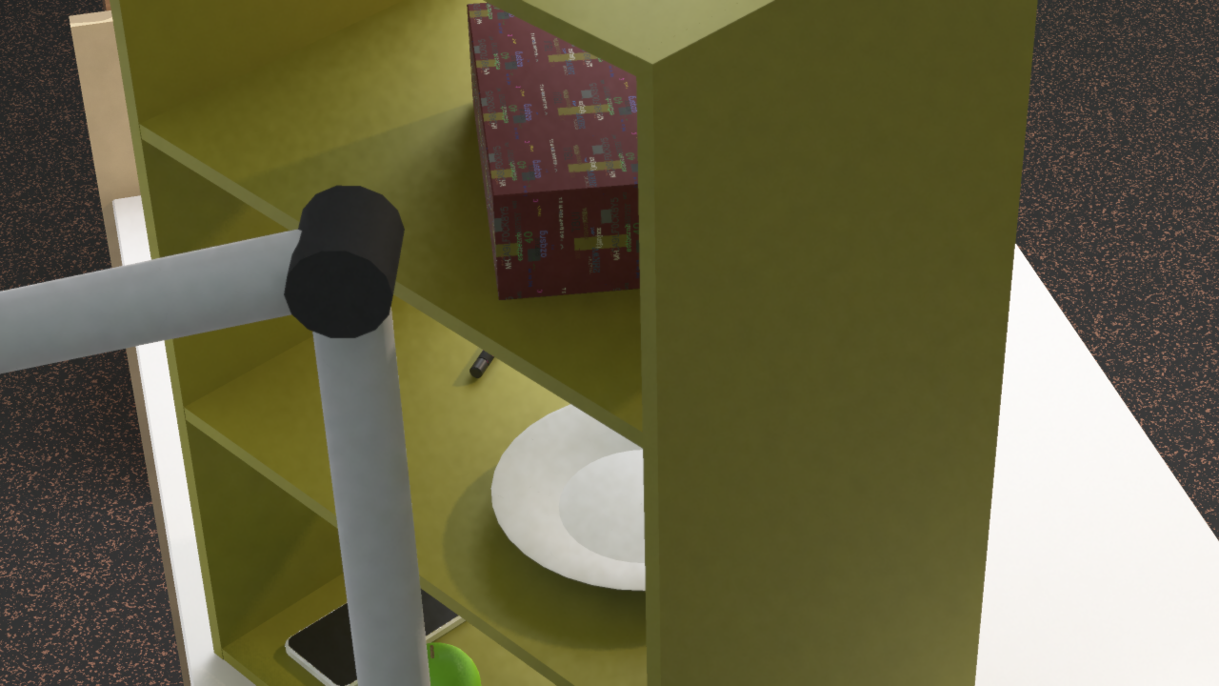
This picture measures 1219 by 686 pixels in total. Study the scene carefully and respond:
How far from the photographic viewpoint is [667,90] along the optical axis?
1129 millimetres

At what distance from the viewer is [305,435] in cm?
160.1

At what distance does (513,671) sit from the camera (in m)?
1.733

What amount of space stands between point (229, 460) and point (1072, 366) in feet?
2.359

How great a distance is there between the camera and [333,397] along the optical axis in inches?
48.94

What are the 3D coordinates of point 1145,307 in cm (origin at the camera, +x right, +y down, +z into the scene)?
(73.9, -4.9, 342.7)

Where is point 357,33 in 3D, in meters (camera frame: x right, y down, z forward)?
(-0.160, -0.197, 1.581)

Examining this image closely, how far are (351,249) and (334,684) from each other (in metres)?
0.610

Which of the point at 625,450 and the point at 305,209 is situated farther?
the point at 625,450

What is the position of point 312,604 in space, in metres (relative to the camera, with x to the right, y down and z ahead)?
(-0.214, 0.189, 1.793)

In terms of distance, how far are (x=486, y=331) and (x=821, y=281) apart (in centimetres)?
18.0

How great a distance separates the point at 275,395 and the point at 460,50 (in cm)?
26.3

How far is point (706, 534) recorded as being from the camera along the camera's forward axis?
131.2 centimetres

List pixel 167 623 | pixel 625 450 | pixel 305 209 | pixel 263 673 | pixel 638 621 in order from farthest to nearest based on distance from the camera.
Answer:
pixel 167 623
pixel 263 673
pixel 625 450
pixel 638 621
pixel 305 209

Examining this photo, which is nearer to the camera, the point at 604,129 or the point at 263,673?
the point at 604,129

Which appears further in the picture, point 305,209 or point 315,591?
point 315,591

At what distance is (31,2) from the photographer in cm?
419.6

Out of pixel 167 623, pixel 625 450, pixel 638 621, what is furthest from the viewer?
pixel 167 623

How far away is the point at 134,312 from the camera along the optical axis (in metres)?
1.211

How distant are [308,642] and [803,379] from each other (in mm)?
568

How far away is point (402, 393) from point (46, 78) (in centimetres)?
252.0

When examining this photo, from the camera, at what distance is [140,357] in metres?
2.054

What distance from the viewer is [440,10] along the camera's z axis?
5.261ft
